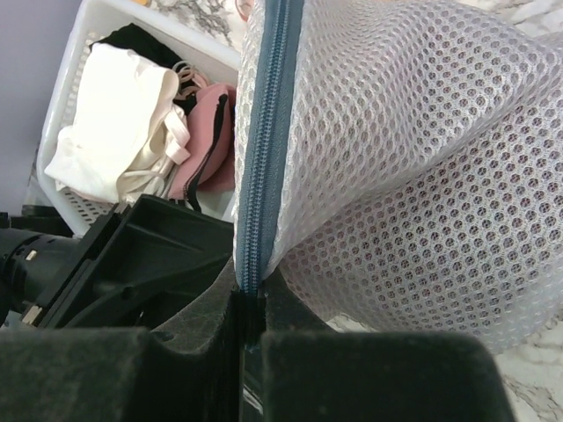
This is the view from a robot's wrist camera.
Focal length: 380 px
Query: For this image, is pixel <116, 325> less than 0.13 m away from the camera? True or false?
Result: false
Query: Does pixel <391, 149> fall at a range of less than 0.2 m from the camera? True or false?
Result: true
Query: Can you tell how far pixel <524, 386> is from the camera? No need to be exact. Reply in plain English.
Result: Close to 0.28 m.
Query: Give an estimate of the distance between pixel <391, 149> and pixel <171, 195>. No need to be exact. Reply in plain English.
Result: Just about 0.27 m.
